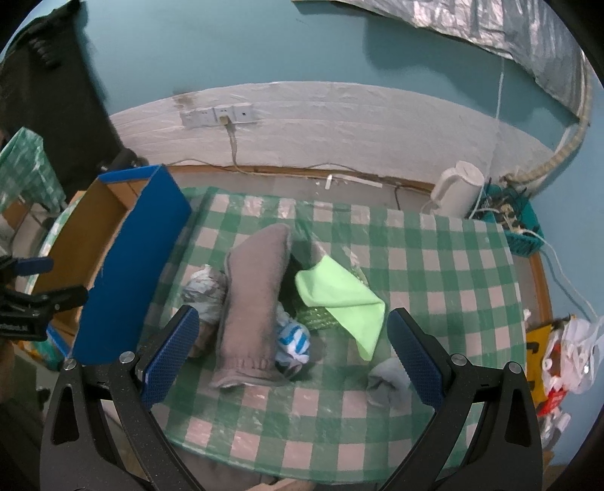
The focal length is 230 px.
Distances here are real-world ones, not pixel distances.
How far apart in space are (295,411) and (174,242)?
31.5 centimetres

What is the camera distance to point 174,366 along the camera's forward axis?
0.252ft

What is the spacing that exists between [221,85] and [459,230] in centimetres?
85.4

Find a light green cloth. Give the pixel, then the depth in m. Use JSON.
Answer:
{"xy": [340, 295], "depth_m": 0.291}

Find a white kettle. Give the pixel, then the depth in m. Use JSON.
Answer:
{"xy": [459, 189], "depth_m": 0.612}

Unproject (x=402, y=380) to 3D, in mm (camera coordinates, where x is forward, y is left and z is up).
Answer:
(203, -121, -148)

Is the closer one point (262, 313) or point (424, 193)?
point (262, 313)

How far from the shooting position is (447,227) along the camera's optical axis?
33.6 cm

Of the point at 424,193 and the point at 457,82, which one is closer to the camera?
the point at 457,82

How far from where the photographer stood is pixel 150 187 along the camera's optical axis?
287 millimetres

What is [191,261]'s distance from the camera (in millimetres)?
333

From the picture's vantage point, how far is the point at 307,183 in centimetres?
94.6

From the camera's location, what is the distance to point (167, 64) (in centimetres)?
59.1

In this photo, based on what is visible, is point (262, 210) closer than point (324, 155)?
Yes

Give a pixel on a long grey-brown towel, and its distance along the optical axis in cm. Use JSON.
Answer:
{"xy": [257, 298], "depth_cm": 23.3}

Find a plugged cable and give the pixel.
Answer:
(227, 117)

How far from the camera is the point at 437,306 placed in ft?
0.940

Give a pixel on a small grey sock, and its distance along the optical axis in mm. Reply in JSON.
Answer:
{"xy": [389, 382], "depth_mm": 213}

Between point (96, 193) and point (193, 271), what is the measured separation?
12.23 inches

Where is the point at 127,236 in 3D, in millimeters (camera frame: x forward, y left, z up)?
(253, 217, 11)

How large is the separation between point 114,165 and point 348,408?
129.9cm

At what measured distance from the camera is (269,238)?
0.283m
